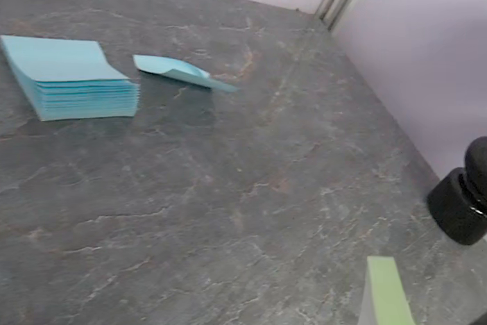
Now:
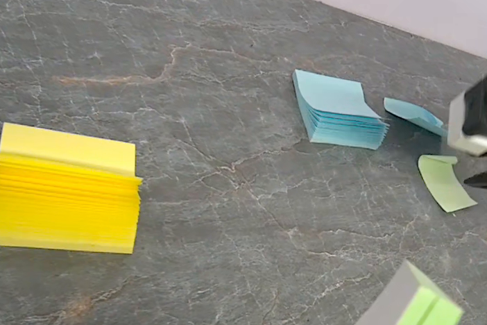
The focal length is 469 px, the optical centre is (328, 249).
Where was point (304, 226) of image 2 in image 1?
[51, 222]
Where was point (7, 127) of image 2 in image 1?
out of view
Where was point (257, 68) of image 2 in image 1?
out of view
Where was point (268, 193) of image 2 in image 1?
out of view
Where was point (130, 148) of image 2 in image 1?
out of view
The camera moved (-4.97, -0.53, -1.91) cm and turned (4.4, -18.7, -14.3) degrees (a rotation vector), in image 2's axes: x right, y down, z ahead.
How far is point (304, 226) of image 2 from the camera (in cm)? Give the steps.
Match in image 1: (51, 222)
Lens distortion: small
Without the rotation = (51, 222) rotated by (-4.4, 18.7, 14.3) degrees = (238, 217)
Shift in x = 238 - 304 = -66 px
Pixels from centre = 238 - 328 = -90 px
Depth = (focal length * move right - pixels from centre * move ahead) / shift = (469 * (-4.97) - (-90) * (-1.91)) / (-66) = (-2330.93 - 171.9) / (-66) = -2502.83 / (-66) = 37.9 cm
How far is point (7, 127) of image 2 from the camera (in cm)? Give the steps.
Match in image 1: out of view, so can't triangulate
Depth ~ 28.8 cm
